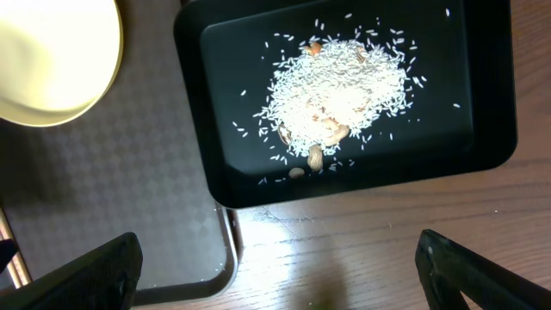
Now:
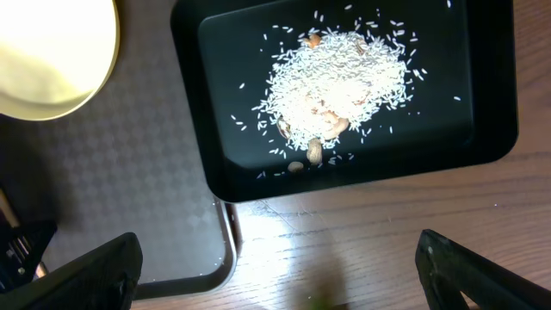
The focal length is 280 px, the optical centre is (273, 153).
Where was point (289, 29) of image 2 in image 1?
[290, 37]
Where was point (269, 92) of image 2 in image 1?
[271, 99]
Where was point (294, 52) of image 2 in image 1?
[295, 60]
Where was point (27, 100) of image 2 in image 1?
[31, 106]
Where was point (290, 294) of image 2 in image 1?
[291, 301]
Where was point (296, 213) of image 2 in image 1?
[297, 219]
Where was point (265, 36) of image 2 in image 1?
[266, 44]
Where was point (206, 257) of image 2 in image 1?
[206, 262]
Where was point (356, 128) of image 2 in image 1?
[357, 135]
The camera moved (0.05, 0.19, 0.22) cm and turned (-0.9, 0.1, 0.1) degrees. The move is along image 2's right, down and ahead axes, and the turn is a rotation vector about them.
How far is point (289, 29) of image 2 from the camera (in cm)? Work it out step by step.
In image 1: (290, 37)
Lens distortion: small
With the camera's turn undone = (290, 37) rotated by (0.9, -0.1, -0.1) degrees = (289, 32)
Shift in y = 32 - 29 = 3 px, too small to triangulate
Estimated depth ~ 26.4 cm
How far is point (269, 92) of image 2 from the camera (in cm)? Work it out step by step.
In image 1: (271, 99)
Lens distortion: small
With the camera's turn undone = (271, 99) rotated by (0.9, -0.1, -0.1) degrees = (270, 94)
Shift in y = 94 - 92 = 2 px, too small to triangulate
Estimated depth ~ 27.6 cm
